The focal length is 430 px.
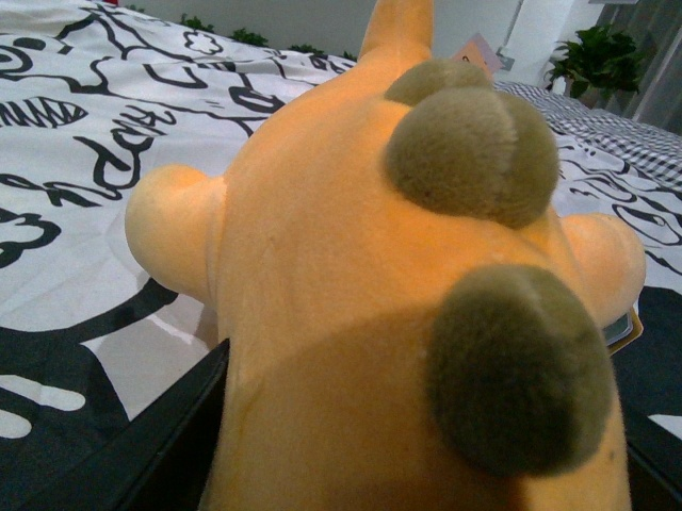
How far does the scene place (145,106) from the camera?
17.26 inches

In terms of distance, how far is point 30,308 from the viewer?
16.8 centimetres

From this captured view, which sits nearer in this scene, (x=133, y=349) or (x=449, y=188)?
(x=449, y=188)

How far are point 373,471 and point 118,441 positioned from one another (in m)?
0.041

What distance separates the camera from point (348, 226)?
6.9cm

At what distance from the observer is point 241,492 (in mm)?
71

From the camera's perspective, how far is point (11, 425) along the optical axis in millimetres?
128

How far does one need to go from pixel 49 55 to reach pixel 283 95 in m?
0.288

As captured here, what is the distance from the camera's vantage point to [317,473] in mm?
62

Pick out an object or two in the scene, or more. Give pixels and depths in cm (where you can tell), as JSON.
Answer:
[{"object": "potted plant", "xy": [602, 59]}, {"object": "plush toy", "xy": [362, 320], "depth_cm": 6.3}]

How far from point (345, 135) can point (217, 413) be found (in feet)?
0.193

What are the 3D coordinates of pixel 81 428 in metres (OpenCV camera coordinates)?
(-0.082, 0.054, 0.133)

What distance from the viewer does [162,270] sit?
13.1 centimetres

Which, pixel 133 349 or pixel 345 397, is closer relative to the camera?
pixel 345 397

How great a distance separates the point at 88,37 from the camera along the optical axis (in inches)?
23.20

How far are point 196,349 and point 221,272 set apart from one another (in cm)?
7.4

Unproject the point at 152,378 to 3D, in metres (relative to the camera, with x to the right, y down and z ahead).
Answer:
(-0.069, 0.044, 0.155)

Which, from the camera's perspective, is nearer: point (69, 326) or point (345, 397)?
point (345, 397)
